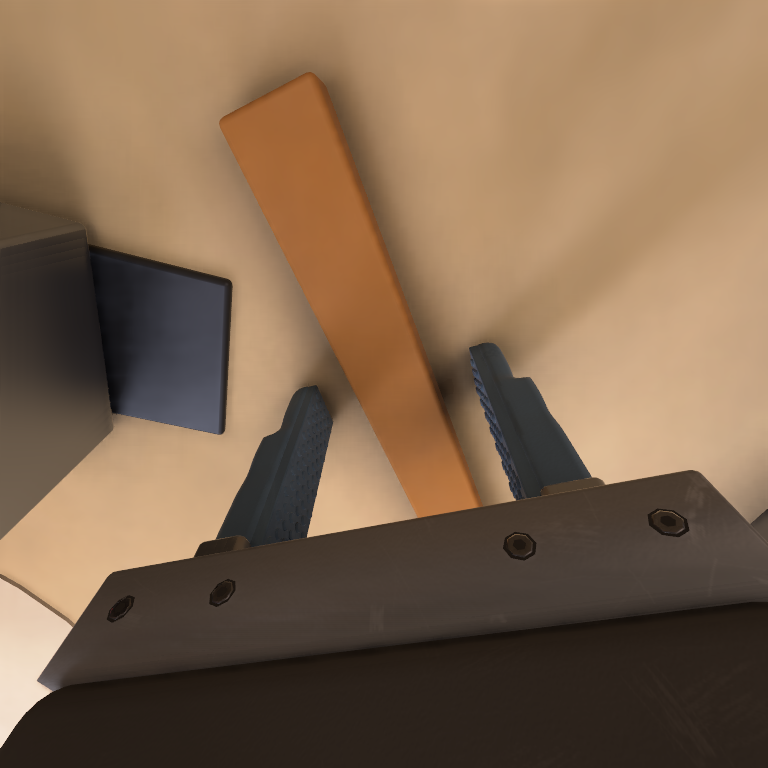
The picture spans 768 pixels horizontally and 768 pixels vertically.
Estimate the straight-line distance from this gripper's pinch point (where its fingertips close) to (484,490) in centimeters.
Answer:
7.2

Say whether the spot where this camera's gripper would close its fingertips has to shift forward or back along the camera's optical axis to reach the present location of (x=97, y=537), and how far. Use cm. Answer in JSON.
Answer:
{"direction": "forward", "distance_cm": 5.4}

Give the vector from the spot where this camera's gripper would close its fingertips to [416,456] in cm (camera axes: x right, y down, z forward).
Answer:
(0.8, 2.8, -0.2)

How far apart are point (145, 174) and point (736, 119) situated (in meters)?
0.172

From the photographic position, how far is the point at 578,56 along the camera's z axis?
10.1cm

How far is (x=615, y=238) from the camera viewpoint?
124 millimetres

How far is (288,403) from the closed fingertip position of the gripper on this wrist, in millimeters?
46

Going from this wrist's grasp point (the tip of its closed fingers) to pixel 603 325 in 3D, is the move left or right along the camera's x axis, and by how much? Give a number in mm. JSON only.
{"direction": "right", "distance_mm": 74}

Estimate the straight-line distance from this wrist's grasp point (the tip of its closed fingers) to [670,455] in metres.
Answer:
0.126

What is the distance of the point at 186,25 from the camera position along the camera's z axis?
100mm

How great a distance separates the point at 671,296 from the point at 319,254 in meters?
0.121

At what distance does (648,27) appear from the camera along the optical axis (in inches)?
3.85

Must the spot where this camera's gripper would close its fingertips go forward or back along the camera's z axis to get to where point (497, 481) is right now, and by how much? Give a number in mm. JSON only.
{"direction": "forward", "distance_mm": 25}

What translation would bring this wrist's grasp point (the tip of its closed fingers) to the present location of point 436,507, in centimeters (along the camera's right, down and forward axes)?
(1.8, 5.3, 1.2)

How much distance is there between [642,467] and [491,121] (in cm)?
15.6

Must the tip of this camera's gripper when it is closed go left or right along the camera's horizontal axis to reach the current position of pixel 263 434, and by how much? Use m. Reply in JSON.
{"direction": "left", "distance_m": 0.058}

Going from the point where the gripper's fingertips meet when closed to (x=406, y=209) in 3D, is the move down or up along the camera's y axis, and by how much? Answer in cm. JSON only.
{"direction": "up", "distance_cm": 5.6}

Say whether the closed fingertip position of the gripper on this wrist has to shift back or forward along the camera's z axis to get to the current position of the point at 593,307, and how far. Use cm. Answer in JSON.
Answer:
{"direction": "back", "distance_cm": 1.9}

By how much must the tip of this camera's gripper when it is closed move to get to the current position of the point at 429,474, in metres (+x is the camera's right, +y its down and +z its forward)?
(0.013, 0.036, 0.002)

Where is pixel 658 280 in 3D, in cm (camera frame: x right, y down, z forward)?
(9.3, -3.5, 13.0)
